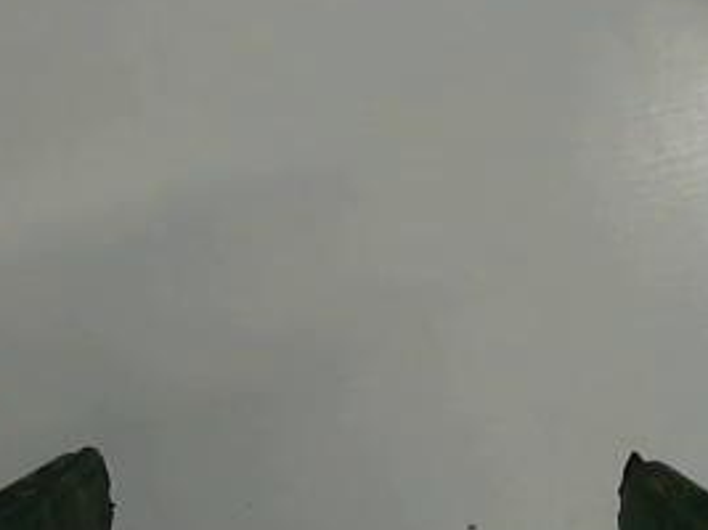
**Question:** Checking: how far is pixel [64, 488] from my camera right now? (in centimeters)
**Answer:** About 13.0 centimeters

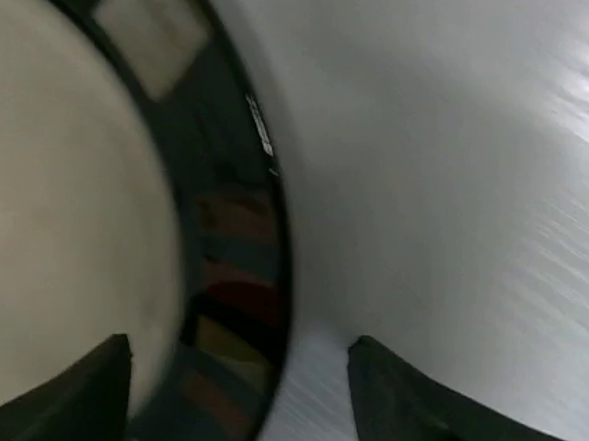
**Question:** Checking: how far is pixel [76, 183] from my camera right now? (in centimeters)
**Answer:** About 16.1 centimeters

